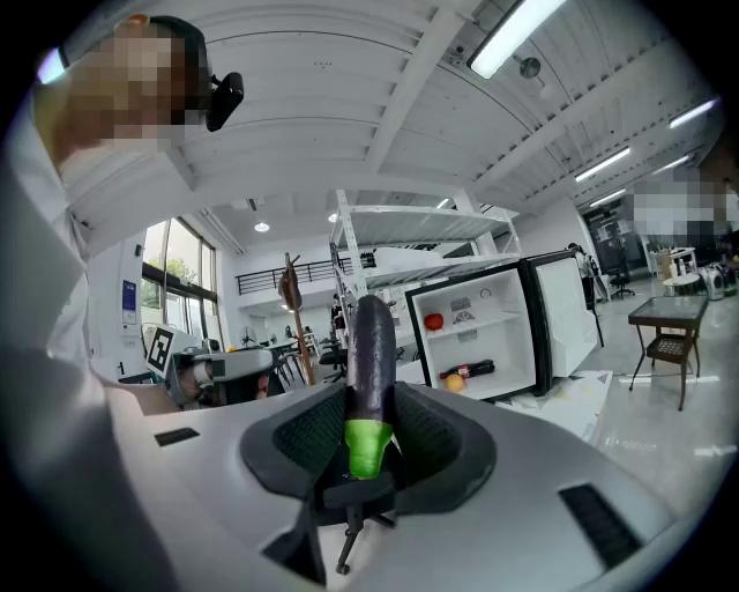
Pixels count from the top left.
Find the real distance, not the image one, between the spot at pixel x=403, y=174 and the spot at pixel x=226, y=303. 622 centimeters or so.
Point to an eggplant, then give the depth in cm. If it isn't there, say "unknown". x=373, y=354, 12 centimeters
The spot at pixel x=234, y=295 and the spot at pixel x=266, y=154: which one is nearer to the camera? the spot at pixel x=266, y=154
